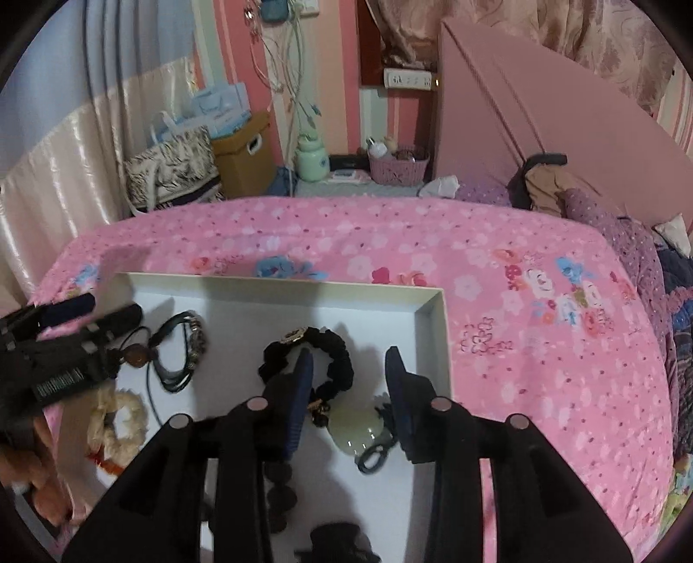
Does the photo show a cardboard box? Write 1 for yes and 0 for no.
1
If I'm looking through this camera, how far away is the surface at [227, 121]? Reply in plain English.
About 600 millimetres.
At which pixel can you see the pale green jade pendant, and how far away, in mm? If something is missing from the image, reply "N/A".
[357, 431], 149 millimetres
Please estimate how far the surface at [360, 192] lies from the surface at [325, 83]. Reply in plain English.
I get 369 millimetres.
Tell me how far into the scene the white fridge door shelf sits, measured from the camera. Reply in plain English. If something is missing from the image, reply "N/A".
N/A
